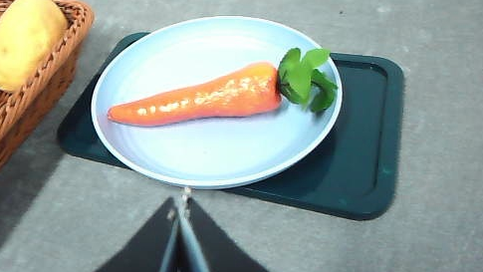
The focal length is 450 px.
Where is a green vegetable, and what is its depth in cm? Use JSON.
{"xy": [298, 71], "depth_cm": 31.0}
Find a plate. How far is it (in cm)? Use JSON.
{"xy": [221, 152], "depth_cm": 33.6}
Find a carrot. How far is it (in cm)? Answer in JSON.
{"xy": [249, 91], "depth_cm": 33.3}
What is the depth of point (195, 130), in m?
0.355
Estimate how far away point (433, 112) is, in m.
0.345
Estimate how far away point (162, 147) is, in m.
0.348
